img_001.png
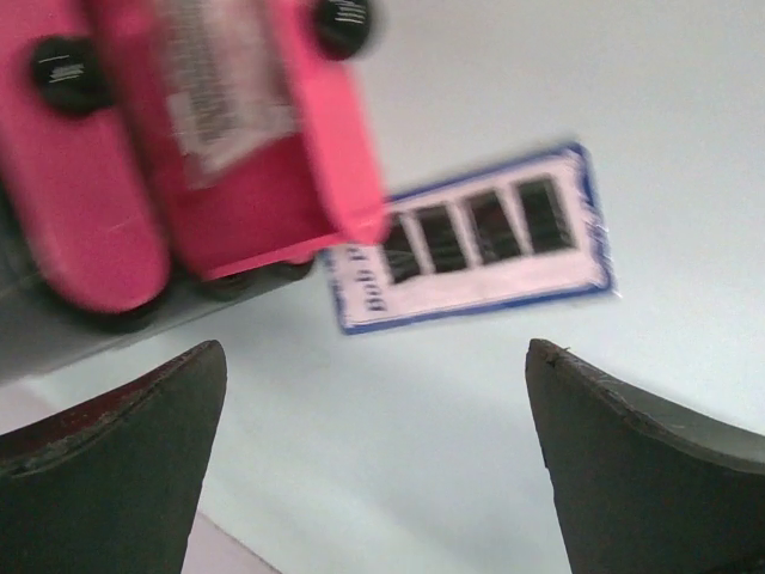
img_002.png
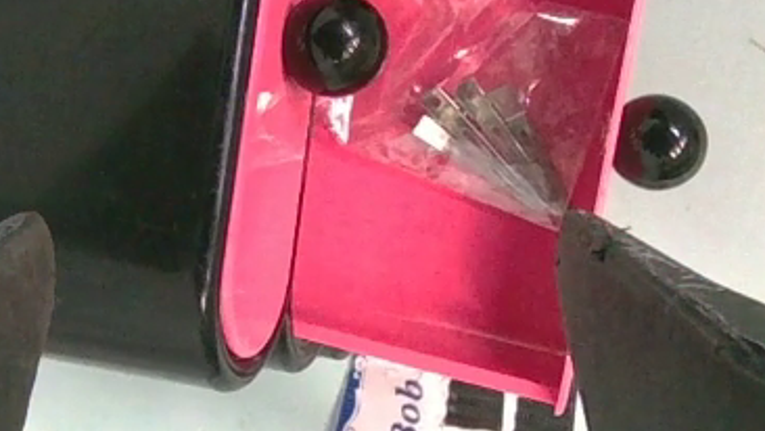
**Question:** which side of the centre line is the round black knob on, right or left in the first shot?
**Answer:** left

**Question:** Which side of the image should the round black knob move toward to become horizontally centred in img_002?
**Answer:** left

